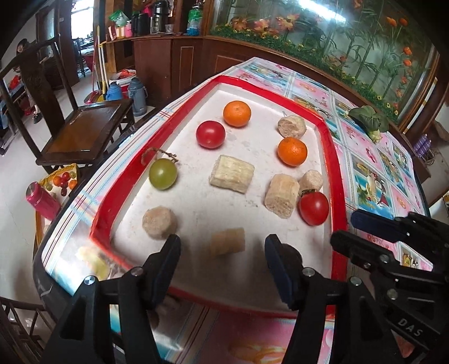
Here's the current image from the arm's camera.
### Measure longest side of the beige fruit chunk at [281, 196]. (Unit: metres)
0.037 metres.

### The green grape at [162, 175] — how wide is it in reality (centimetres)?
2.5 centimetres.

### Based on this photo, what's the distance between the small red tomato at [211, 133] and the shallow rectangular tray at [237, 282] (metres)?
0.139 metres.

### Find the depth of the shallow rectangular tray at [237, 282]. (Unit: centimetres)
12.0 centimetres.

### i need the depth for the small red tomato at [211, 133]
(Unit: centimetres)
16.6 centimetres.

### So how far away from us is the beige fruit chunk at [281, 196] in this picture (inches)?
5.5 inches.

